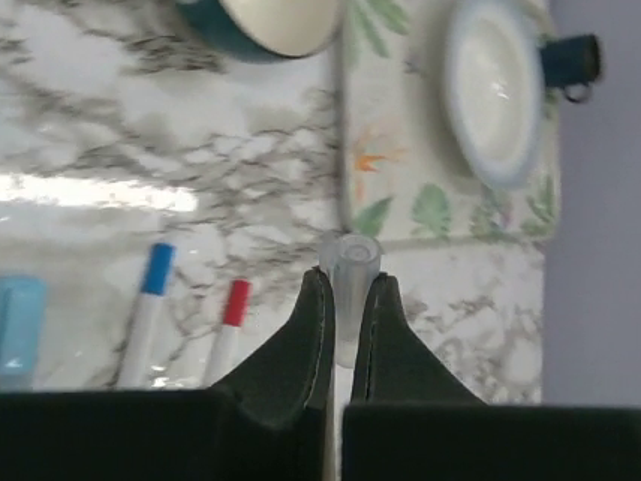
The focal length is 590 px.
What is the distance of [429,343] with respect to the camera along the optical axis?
579 millimetres

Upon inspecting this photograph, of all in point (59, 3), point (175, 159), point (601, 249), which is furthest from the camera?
point (601, 249)

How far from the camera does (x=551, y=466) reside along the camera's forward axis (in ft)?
0.103

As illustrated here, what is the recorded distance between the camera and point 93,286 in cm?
33.3

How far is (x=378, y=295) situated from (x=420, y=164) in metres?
0.444

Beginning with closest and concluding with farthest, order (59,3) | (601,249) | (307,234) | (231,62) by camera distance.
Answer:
(59,3), (231,62), (307,234), (601,249)

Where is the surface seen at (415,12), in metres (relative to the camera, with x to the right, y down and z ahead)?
(0.090, -0.216, 0.541)

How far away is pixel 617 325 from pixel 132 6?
0.712 meters

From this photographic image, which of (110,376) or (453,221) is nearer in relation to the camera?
(110,376)

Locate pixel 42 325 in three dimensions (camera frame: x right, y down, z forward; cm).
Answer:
(-14.0, 4.3, 31.5)

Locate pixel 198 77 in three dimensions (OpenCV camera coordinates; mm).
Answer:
(-77, -104, 377)

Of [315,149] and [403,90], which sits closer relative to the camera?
[315,149]

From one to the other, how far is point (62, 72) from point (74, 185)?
59mm

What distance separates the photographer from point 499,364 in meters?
0.692

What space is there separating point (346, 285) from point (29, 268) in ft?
0.756

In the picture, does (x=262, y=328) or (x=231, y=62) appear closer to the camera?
(x=231, y=62)

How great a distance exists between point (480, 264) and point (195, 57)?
0.407m

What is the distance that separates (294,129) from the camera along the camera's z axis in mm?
440

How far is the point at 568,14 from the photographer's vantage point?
32.70 inches

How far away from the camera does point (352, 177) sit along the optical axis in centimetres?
48.1

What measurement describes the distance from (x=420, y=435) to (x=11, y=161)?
314 mm

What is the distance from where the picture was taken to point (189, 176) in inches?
14.74

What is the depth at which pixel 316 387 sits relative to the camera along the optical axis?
0.082 meters
